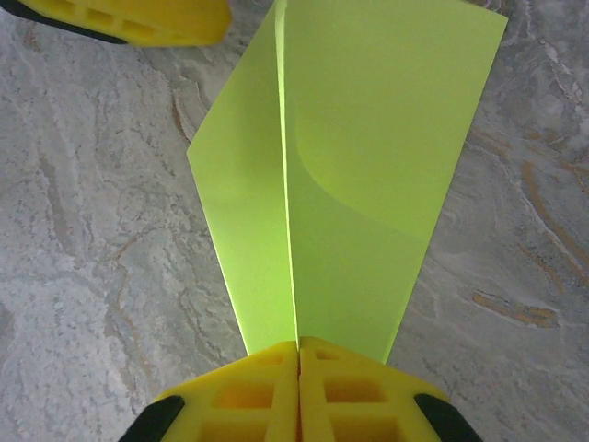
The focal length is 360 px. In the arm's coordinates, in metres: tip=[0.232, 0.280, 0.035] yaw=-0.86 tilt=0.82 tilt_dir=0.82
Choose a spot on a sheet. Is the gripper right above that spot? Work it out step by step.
Sheet: at (369, 157)
Spot straight below the gripper: (307, 358)
Gap right in the picture ≈ 0.025 m
Gap up in the picture ≈ 0.066 m
Picture right, in the arm's axes = (cos(yaw), sin(yaw)) = (cos(-0.86), sin(-0.86)) = (0.652, -0.758)
Picture up, in the arm's axes = (-sin(yaw), cos(yaw)) = (0.758, 0.652)
Move = gap right × picture right + gap up × picture up = 0.025 × (0.652, -0.758) + 0.066 × (0.758, 0.652) = (0.066, 0.024) m
Goal = tip + move = (0.232, 0.280) + (0.066, 0.024) = (0.298, 0.304) m
Length of the move = √(0.066² + 0.024²) = 0.070 m
Lined up (within 0.02 m)? 0.070 ≥ 0.02, so no
